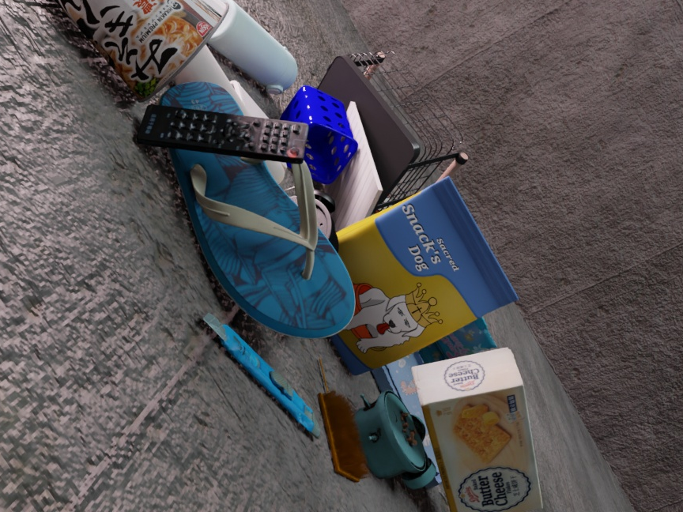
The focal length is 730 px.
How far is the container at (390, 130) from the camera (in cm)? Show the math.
Opposite edges: (354, 53), (419, 191)
Physical size across the line of sight ≈ 24.1 cm
Size in pixels = √((419 − 354)² + (191 − 53)²) = 153 px
Distance from the camera = focal length × physical size ÷ size in pixels = 730 × 24.1 ÷ 153 = 115.0 cm
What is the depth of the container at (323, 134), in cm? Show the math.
Opposite edges: (299, 88), (343, 170)
Physical size across the line of sight ≈ 13.6 cm
Size in pixels = √((343 − 299)² + (170 − 88)²) = 93 px
Distance from the camera = focal length × physical size ÷ size in pixels = 730 × 13.6 ÷ 93 = 106.8 cm
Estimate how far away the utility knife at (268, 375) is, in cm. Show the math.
Opposite edges: (204, 315), (319, 430)
Physical size across the line of sight ≈ 14.1 cm
Size in pixels = √((319 − 204)² + (430 − 315)²) = 163 px
Distance from the camera = focal length × physical size ÷ size in pixels = 730 × 14.1 ÷ 163 = 63.1 cm
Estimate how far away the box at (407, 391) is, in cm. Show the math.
Opposite edges: (389, 363), (441, 482)
Physical size across the line of sight ≈ 16.8 cm
Size in pixels = √((441 − 389)² + (482 − 363)²) = 130 px
Distance from the camera = focal length × physical size ÷ size in pixels = 730 × 16.8 ÷ 130 = 94.3 cm
